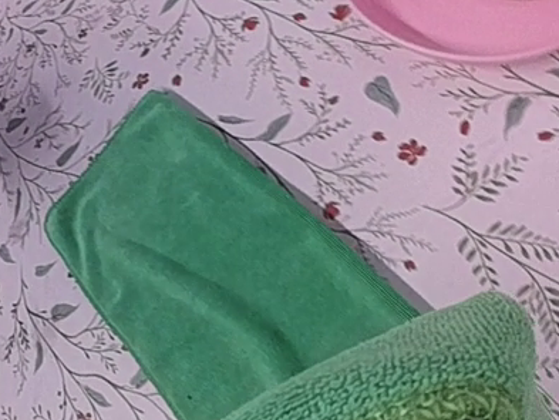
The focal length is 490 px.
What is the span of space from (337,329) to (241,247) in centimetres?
8.1

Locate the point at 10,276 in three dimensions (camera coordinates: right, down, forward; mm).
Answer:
(-236, 58, 379)

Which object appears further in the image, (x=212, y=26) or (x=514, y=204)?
(x=212, y=26)

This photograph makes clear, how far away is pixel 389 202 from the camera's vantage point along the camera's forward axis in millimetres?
281

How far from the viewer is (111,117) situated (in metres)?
0.391

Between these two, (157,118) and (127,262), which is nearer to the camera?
(127,262)

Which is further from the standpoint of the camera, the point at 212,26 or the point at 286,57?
the point at 212,26

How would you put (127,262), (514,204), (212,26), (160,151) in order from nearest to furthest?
(514,204) < (127,262) < (160,151) < (212,26)

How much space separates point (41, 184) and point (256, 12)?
0.791 ft

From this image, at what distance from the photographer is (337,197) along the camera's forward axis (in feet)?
0.964

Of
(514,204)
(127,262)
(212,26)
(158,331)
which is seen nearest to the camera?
(514,204)

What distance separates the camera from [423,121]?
28.9cm

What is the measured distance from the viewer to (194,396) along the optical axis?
27.8 centimetres

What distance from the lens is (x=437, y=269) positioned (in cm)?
25.8

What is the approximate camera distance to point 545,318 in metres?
0.228

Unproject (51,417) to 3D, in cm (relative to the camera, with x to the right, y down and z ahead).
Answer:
(-17.0, 15.8, 31.6)

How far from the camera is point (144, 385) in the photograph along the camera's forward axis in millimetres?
298

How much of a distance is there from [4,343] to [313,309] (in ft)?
0.897

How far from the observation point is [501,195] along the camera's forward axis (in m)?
0.257

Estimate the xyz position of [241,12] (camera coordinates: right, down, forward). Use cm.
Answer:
(-2.9, -16.2, 37.5)

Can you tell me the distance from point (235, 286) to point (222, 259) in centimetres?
2.0

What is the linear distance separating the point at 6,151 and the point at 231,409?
355 millimetres

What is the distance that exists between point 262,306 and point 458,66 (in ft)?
0.643
